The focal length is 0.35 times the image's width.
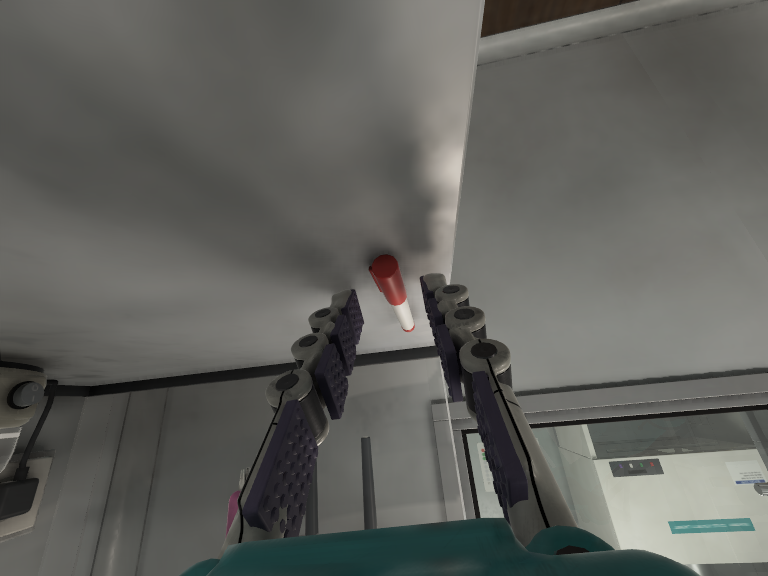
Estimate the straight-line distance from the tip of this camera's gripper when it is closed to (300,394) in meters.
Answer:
0.067

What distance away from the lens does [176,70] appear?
0.065 meters

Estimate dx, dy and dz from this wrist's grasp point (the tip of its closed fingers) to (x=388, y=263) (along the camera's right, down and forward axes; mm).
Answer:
(-1, -27, -1)

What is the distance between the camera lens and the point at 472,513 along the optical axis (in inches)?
18.49

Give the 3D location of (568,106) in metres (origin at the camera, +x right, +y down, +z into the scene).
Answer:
(0.453, -0.446, 0.720)

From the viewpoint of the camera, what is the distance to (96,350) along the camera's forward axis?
0.280 m

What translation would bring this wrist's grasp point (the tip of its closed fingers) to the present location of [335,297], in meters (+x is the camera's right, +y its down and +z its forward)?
(-0.029, -0.009, 0.008)

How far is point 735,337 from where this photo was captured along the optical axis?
19.45 inches

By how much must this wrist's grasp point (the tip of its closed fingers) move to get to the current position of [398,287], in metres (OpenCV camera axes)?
(0.005, -0.015, 0.014)

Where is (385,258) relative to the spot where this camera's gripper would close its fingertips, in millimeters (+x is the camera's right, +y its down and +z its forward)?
(-3, -29, 1)

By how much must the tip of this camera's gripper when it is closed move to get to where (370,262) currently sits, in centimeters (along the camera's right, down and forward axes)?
(-1.1, -2.8, 1.0)

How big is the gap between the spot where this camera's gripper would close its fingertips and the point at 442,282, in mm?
31

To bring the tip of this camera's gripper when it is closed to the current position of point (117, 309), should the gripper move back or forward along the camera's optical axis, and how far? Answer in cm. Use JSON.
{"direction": "forward", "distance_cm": 4.0}

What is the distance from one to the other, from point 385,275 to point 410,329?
12.8cm

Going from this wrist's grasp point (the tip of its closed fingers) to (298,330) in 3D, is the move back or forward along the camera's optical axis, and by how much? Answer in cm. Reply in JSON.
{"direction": "forward", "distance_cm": 12.9}

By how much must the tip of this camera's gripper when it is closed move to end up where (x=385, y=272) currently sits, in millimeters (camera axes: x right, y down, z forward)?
(-3, -22, -2)

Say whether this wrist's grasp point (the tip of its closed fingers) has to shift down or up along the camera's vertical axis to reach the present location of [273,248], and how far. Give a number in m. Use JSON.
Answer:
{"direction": "up", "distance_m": 0.033}

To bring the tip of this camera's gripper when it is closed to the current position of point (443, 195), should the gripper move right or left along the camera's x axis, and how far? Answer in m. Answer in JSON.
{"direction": "right", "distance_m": 0.019}
